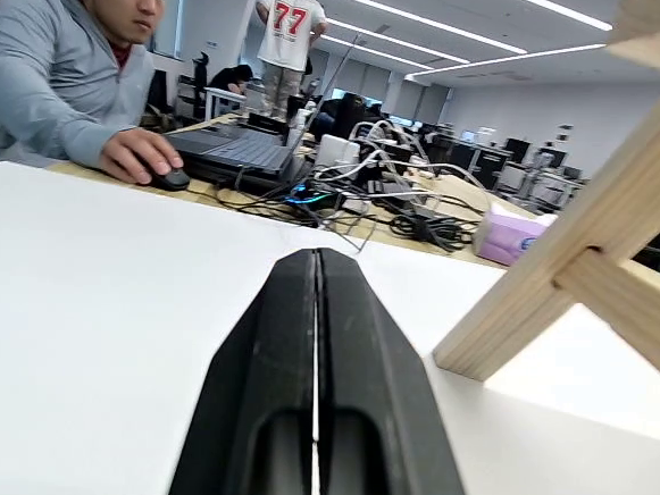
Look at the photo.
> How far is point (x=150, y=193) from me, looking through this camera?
45.8 centimeters
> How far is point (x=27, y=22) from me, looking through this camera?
58.8 centimeters
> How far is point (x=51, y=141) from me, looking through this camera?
50.2 centimeters
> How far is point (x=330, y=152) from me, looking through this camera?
74.4 centimeters
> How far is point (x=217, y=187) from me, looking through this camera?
56.3 centimeters
